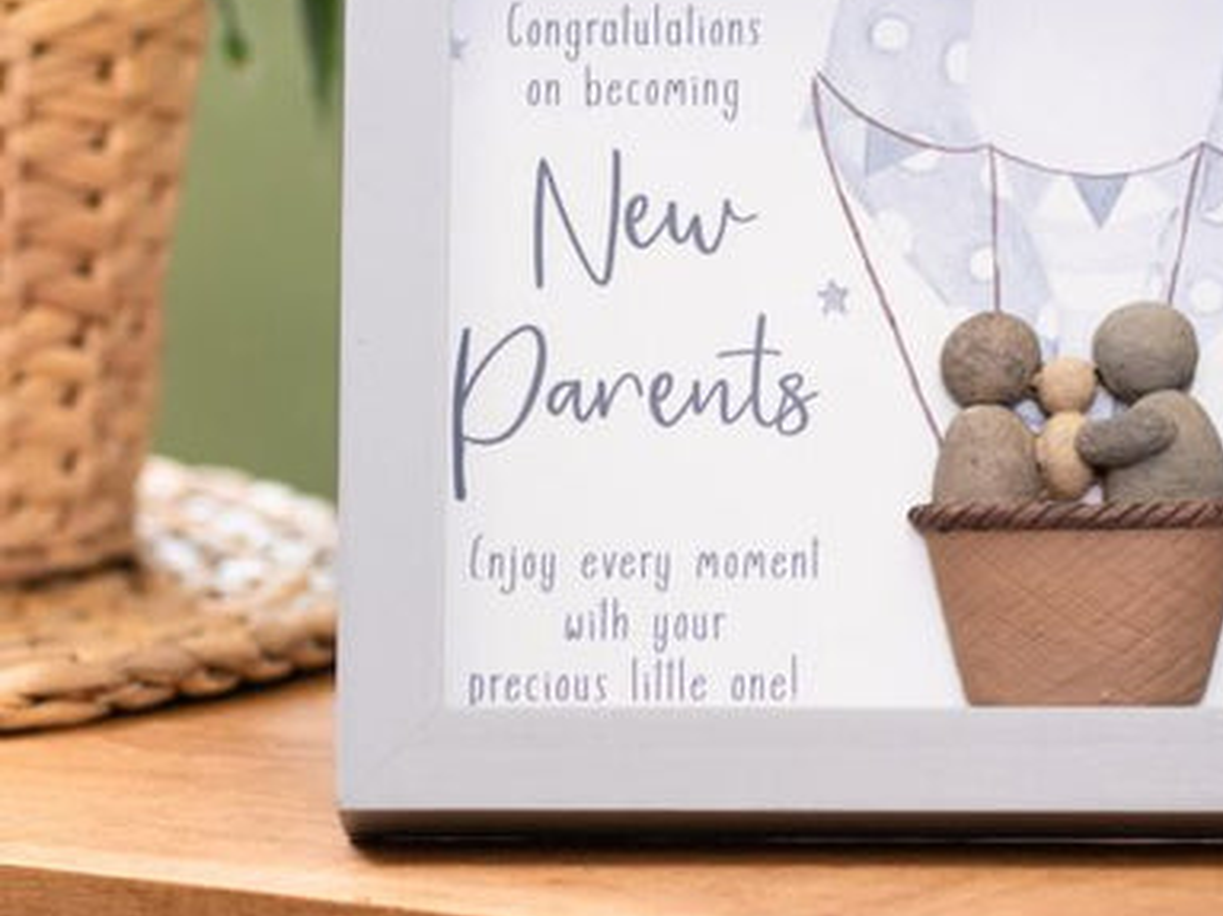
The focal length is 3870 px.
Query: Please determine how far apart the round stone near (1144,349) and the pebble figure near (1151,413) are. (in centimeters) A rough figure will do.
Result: 1 cm
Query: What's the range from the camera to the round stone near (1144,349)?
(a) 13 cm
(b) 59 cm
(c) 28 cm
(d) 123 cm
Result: (b)
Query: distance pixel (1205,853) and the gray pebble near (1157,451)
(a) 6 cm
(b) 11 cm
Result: (a)
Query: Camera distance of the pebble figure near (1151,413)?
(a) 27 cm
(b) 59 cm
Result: (b)
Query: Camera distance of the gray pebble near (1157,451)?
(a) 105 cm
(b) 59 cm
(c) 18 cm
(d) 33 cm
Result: (b)
